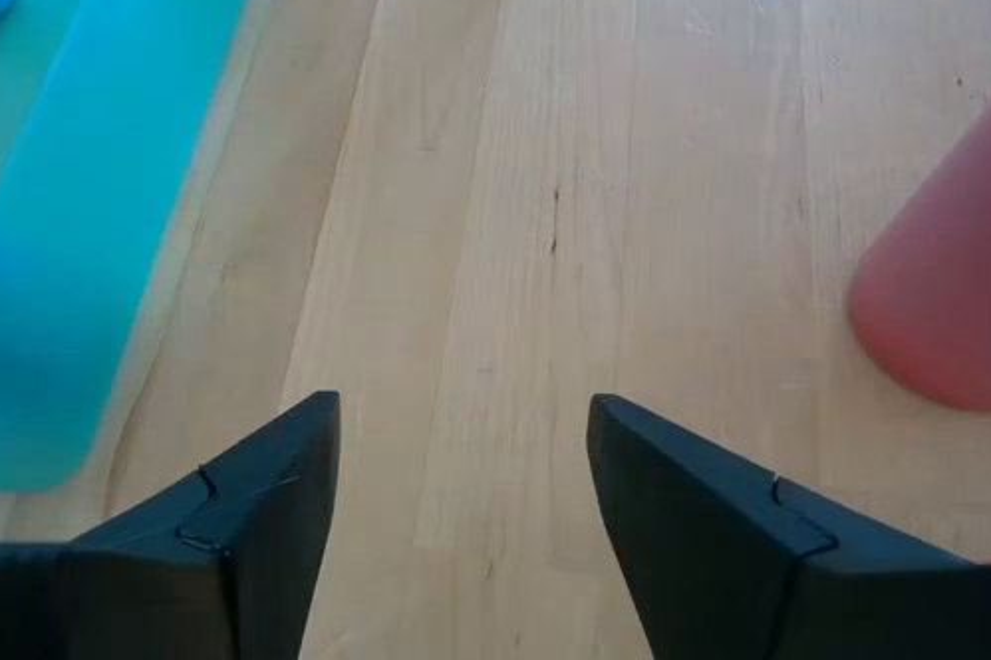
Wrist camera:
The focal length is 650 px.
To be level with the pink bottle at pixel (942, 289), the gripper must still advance 2 cm.
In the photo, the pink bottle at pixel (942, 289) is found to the right of the gripper.
